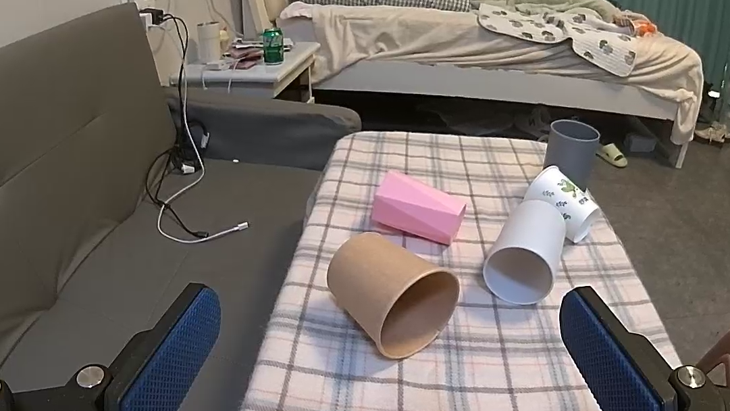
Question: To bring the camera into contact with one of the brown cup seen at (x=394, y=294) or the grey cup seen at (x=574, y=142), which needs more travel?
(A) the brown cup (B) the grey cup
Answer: (B) the grey cup

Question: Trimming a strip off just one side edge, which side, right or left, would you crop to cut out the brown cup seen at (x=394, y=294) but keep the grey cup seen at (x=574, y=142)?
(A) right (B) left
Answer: (B) left

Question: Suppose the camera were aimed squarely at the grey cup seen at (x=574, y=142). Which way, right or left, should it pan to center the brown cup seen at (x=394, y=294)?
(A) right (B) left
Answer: (B) left

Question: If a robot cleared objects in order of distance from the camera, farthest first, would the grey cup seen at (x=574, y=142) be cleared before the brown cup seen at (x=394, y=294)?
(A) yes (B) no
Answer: (A) yes

